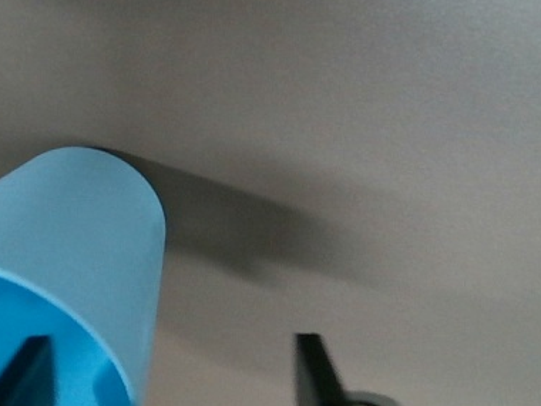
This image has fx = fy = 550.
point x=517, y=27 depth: 16.0 cm
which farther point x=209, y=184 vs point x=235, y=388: point x=235, y=388
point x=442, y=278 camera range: 20.2 cm
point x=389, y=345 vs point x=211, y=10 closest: point x=211, y=10
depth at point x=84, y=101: 17.4 cm
